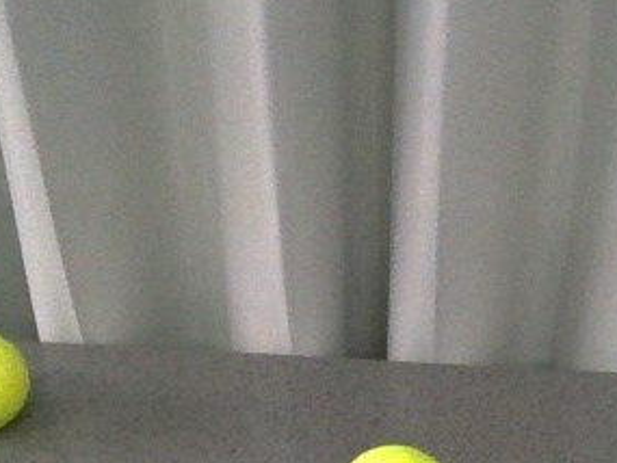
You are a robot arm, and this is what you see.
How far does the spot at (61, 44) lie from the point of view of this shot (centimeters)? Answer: Around 61.2 centimeters.
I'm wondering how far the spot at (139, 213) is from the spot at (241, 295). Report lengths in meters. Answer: My estimate is 0.100 meters.
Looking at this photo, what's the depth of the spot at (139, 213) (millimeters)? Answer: That's 686 millimeters.
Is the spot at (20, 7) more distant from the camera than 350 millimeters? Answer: yes
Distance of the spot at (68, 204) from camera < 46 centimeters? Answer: no
